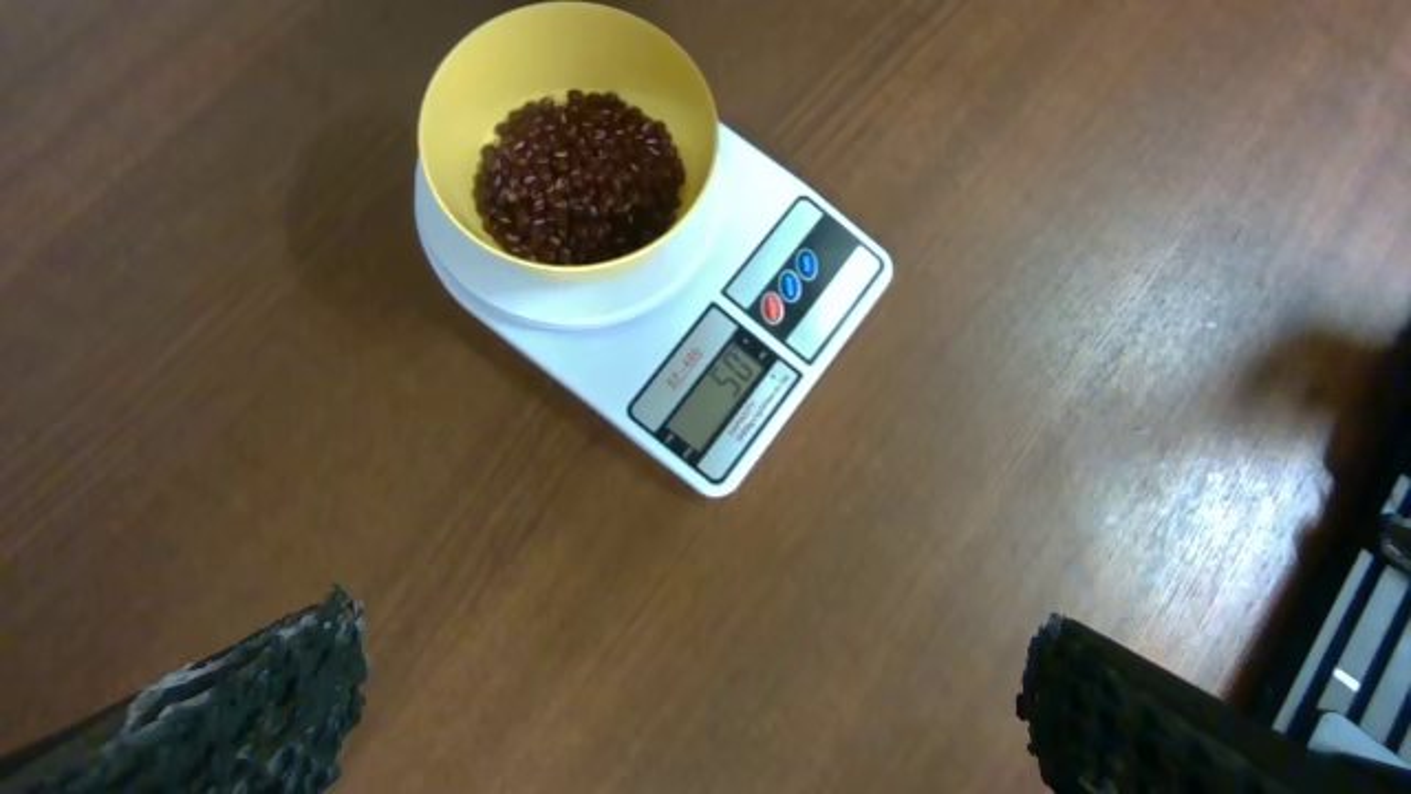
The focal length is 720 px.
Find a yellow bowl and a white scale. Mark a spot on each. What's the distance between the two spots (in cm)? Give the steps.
Yellow bowl: at (552, 47), depth: about 31.5 cm
White scale: at (693, 342), depth: about 33.7 cm
Difference in the image plane: about 14.3 cm
Depth difference = 33.7 - 31.5 = 2.2 cm
Straight-line distance = sqrt(difference in the image plane^2 + depth difference^2) = sqrt(14.3^2 + 2.2^2) = 14.5 cm
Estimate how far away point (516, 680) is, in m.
0.320
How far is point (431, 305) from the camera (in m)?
0.354
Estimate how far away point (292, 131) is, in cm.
36.9
